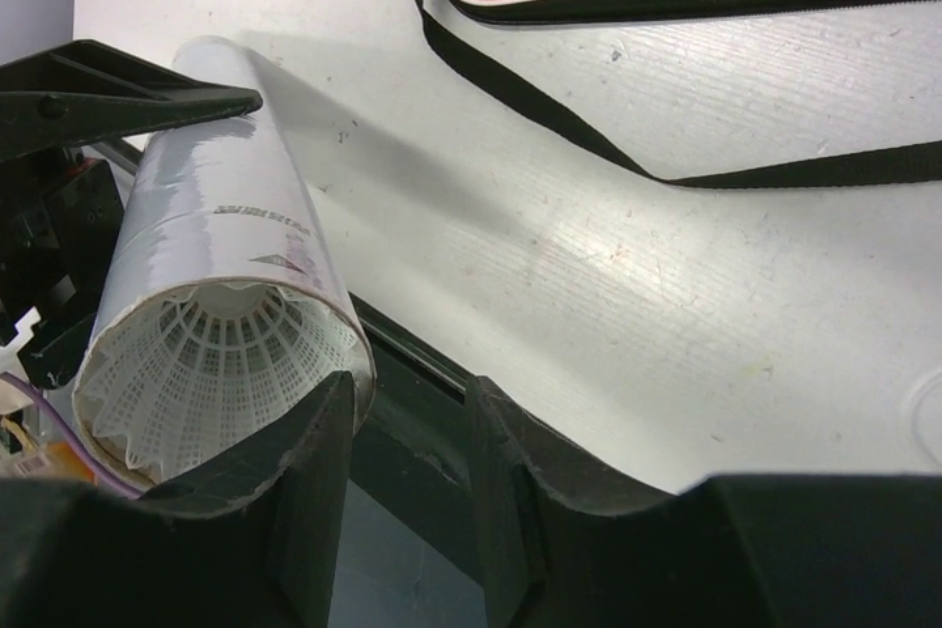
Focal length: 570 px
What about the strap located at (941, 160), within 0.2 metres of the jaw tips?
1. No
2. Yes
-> 1
